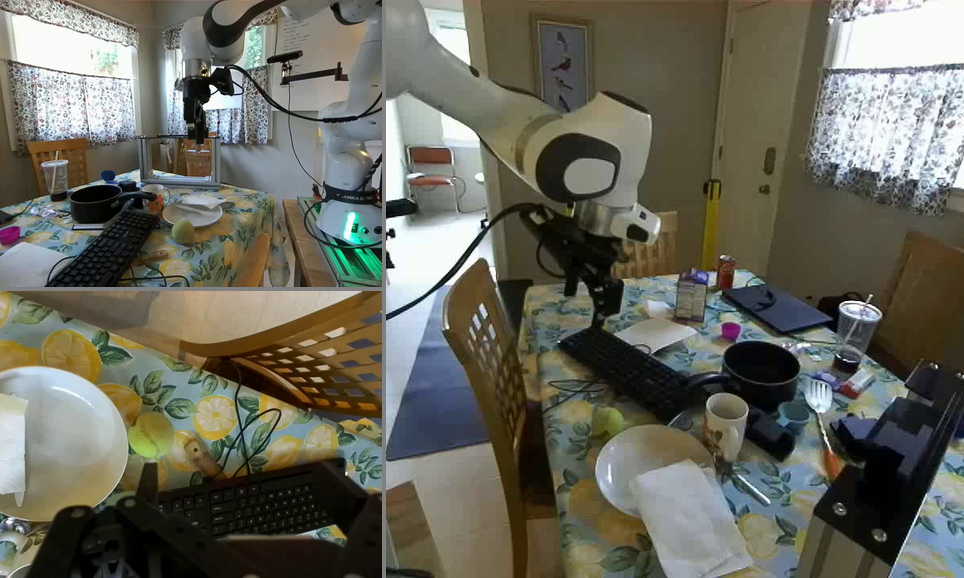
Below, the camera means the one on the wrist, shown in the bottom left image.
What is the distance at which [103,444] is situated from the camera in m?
0.428

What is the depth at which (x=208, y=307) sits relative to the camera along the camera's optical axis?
3.807 feet

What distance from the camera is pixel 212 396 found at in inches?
18.60

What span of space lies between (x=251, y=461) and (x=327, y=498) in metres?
0.377

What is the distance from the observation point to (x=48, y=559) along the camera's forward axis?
0.270ft

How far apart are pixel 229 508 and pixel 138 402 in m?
0.233

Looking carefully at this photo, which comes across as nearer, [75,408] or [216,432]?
[75,408]

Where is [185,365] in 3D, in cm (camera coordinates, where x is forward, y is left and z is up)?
(45.1, 0.9, 10.6)

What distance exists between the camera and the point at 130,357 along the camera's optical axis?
0.420 m

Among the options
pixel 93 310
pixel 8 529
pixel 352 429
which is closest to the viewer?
pixel 8 529

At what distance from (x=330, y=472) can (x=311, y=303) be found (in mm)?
1354

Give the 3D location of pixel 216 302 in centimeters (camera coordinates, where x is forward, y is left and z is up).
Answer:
(116.6, -10.0, 52.4)

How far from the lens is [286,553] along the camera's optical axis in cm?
9.0

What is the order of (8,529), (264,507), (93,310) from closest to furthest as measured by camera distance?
(8,529) < (264,507) < (93,310)

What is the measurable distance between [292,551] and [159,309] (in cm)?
114.8

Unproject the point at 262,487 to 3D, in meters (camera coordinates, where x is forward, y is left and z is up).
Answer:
(0.511, -0.123, -0.092)

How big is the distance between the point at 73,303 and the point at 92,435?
80.1 cm

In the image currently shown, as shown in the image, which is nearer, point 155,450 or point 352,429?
point 155,450

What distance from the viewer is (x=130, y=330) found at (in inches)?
43.14

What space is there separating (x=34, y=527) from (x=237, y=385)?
0.380 m

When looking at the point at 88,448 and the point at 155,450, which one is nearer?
the point at 88,448

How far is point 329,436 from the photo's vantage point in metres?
0.559

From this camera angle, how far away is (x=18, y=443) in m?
0.340
